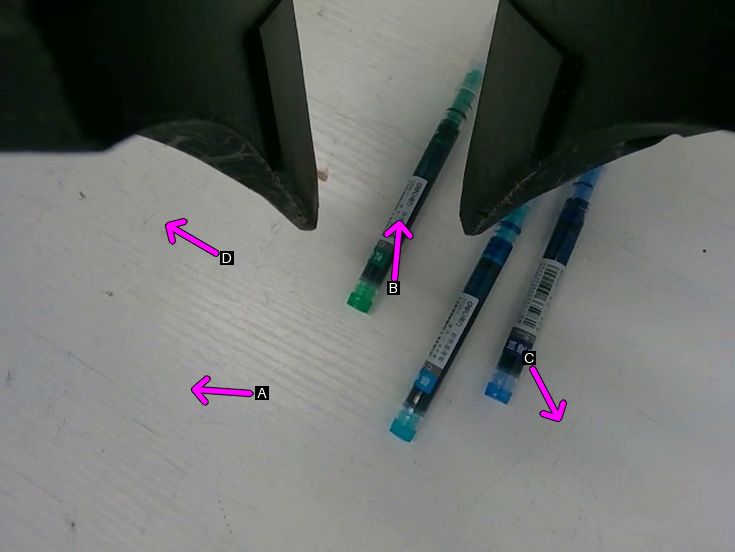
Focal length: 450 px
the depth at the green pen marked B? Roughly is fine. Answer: roughly 0.18 meters
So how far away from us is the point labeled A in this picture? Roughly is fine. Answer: roughly 0.18 meters
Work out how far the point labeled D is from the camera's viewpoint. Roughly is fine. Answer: roughly 0.19 meters
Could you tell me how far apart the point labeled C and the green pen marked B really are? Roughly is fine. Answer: roughly 0.10 meters
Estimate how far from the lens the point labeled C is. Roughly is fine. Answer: roughly 0.17 meters
